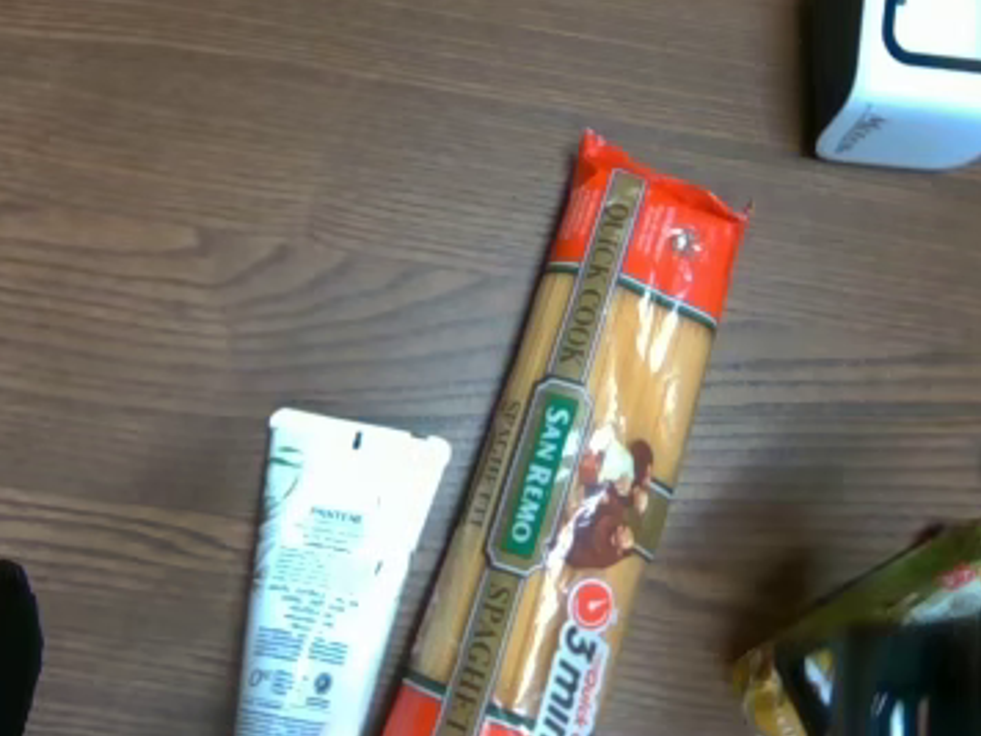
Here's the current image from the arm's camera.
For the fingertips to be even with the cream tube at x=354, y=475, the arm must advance 0.228m.
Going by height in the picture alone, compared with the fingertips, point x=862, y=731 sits lower.
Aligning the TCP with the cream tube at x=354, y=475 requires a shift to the left.
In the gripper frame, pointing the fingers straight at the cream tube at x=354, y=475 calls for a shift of 0.058m left and 0.156m down.
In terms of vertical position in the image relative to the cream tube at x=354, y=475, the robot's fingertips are further down.
